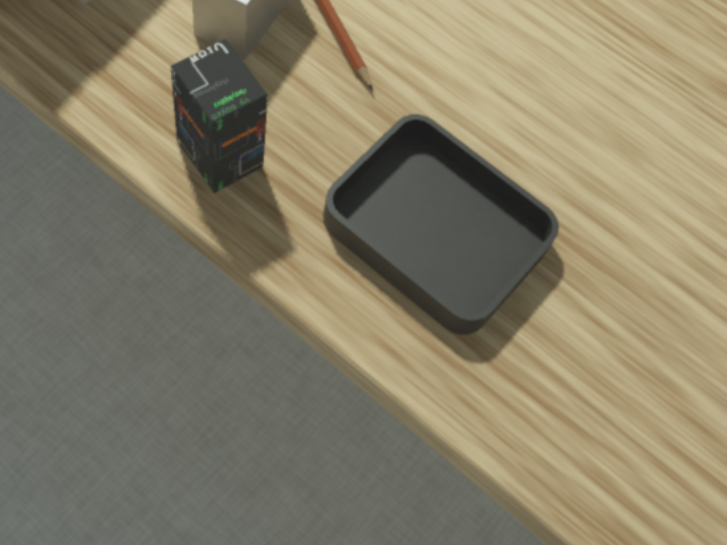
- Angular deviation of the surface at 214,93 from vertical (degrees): 90
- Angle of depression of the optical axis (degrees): 65
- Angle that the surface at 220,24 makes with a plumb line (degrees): 0
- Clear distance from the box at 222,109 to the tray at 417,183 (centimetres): 5.4
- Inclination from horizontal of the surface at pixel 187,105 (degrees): 90
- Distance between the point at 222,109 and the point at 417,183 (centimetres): 16.6
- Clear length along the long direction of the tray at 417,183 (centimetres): 13.0
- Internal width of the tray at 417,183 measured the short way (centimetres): 9.9
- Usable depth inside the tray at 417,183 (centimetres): 2.3
